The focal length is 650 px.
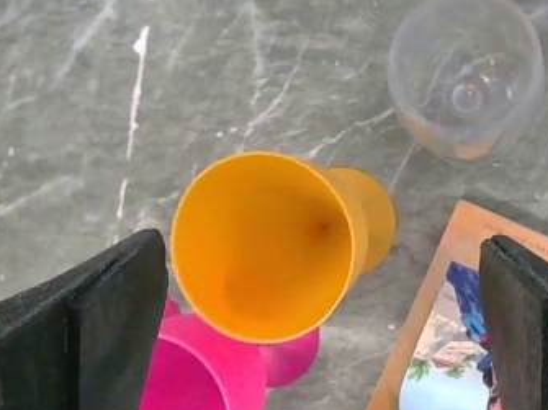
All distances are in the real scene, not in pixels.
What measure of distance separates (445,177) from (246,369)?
0.19 meters

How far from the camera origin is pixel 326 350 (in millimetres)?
445

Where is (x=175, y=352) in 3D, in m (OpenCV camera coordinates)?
(-0.054, 0.082, 0.373)

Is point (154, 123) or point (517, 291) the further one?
point (154, 123)

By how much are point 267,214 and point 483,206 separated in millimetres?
150

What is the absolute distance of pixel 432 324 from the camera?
1.353 ft

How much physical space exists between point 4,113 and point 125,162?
11.2cm

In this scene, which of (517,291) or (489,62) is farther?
(489,62)

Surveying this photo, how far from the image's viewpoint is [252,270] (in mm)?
341

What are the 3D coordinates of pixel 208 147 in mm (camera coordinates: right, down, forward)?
(-46, -41, 467)

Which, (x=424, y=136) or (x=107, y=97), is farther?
(x=107, y=97)

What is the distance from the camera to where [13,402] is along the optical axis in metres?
0.08

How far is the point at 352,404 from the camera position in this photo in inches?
17.38

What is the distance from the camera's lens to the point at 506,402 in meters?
0.12

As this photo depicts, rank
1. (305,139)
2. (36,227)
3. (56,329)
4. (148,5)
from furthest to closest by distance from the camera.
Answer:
(36,227) → (148,5) → (305,139) → (56,329)

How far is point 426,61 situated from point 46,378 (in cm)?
21.9

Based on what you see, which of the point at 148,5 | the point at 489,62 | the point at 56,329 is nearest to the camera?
the point at 56,329

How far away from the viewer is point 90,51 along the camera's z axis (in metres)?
0.49

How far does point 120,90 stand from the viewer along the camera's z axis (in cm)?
48.7

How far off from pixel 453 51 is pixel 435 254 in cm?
17.2

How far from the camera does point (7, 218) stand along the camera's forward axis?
523mm

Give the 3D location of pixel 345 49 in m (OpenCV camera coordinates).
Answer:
(0.049, -0.106, 0.432)

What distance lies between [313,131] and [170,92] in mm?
111
